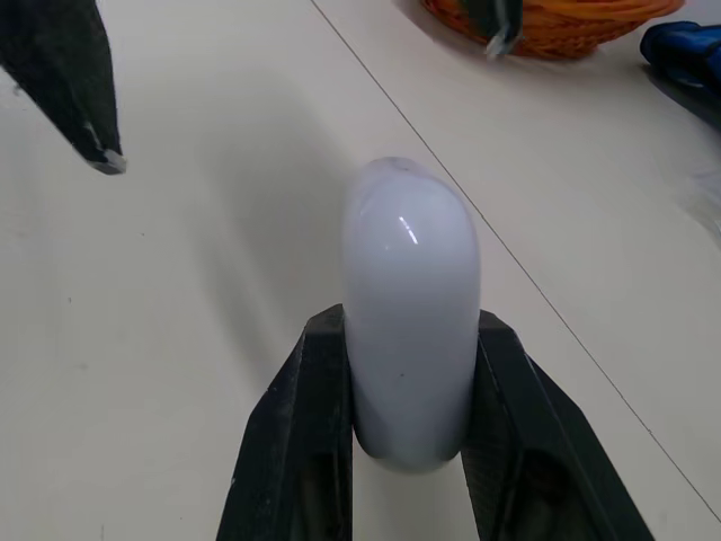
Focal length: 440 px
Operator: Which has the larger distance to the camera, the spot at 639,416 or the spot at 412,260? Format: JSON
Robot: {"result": "spot at 639,416"}
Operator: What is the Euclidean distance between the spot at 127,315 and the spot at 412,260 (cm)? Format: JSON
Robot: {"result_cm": 16.8}
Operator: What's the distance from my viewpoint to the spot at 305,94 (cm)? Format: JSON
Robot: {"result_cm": 31.4}
